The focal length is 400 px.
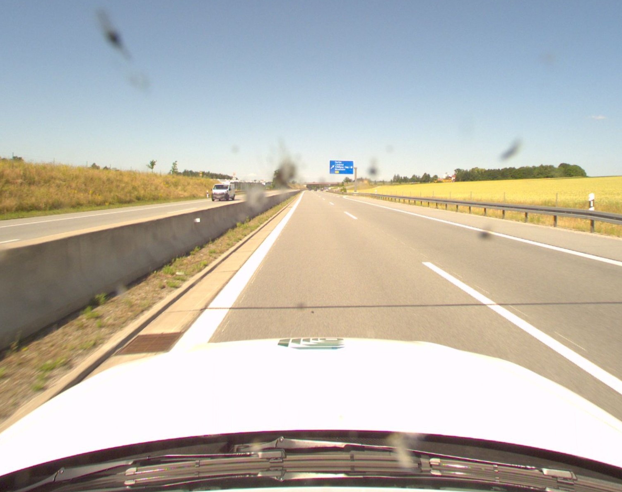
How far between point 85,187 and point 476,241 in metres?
35.3

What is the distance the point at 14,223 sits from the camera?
17020mm

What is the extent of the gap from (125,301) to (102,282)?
474mm

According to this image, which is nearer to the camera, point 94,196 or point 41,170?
point 41,170

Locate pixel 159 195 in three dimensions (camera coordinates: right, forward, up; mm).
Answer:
(-19326, 50298, 6443)

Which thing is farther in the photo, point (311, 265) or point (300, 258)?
point (300, 258)

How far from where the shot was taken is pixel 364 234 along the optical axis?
13.3 meters

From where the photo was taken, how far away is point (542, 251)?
9519 mm

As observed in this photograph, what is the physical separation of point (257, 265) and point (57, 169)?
3598cm

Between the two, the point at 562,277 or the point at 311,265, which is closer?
the point at 562,277

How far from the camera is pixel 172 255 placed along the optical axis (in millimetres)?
8277

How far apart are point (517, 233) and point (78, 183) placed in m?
35.7

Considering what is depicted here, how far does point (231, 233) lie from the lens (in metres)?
12.8

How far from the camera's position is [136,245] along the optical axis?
6.99 meters

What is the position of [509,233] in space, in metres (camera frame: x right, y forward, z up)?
(6.44, 13.19, 0.45)

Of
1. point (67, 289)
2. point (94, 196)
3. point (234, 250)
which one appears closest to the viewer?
point (67, 289)

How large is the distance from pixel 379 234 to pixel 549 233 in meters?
5.29

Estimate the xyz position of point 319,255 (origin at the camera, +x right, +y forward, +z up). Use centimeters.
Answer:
(18, 928, -18)

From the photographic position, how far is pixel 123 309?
5094mm

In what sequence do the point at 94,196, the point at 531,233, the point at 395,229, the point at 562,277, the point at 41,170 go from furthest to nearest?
the point at 94,196, the point at 41,170, the point at 395,229, the point at 531,233, the point at 562,277

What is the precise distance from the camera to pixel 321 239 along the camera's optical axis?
12180 mm

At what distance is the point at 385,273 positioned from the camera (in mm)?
7255

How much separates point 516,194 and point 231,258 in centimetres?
5445
